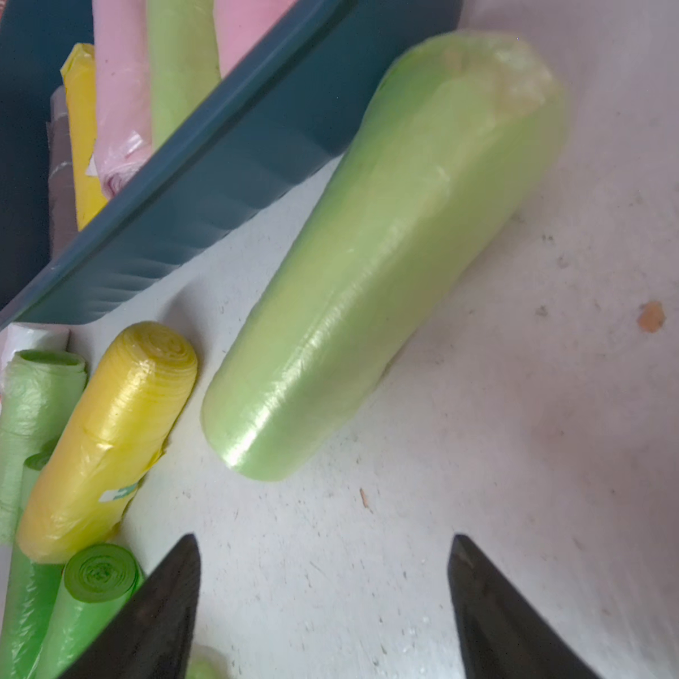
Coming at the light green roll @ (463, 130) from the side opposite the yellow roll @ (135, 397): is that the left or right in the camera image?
right
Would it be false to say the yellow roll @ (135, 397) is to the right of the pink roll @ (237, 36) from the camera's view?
yes
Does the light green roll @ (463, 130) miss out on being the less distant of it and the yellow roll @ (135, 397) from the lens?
no
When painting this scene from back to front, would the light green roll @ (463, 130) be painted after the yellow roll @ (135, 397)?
yes
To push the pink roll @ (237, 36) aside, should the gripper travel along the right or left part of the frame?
left
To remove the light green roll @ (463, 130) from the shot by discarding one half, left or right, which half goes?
right
